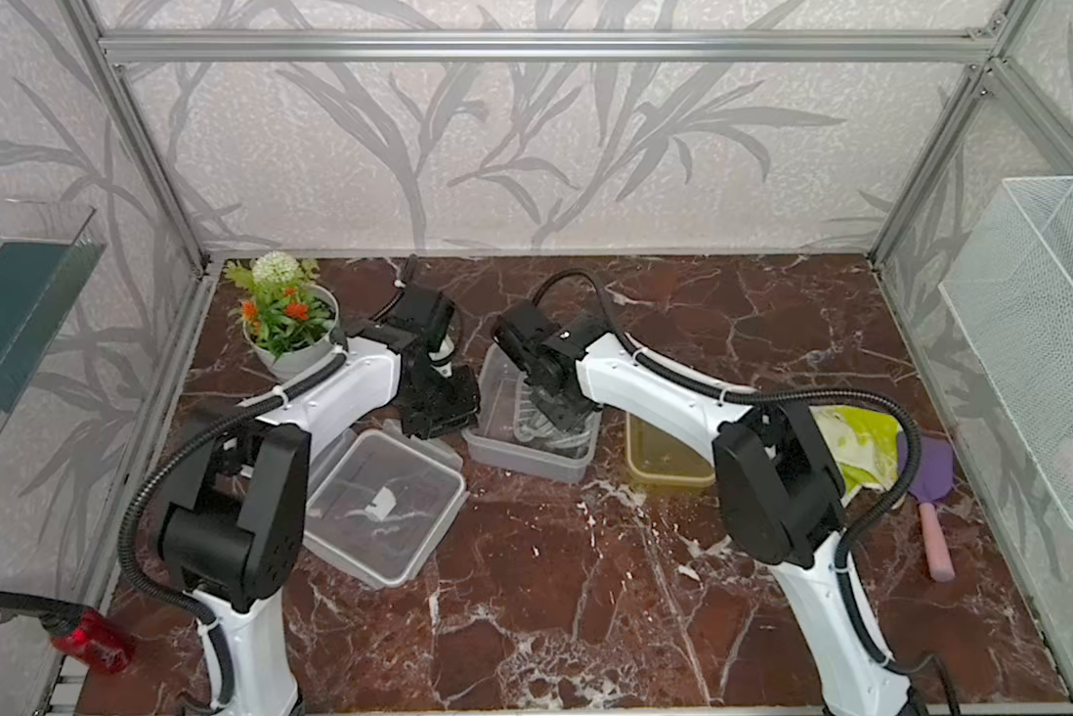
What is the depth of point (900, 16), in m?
0.957
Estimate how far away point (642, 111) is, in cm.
106.7
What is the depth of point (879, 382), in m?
1.080
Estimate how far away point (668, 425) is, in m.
0.651
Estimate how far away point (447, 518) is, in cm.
91.6
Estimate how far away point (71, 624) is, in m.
0.732
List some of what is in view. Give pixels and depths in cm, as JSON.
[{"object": "clear lunch box lid", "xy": [386, 509], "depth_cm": 94.4}, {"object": "red black spray bottle", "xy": [85, 637], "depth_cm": 75.1}, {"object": "green artificial plant with flowers", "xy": [281, 309], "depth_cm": 94.3}, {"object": "purple pink toy shovel", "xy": [932, 481], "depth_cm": 95.7}]
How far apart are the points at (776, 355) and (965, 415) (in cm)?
28.2
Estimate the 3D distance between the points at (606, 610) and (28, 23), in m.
0.982
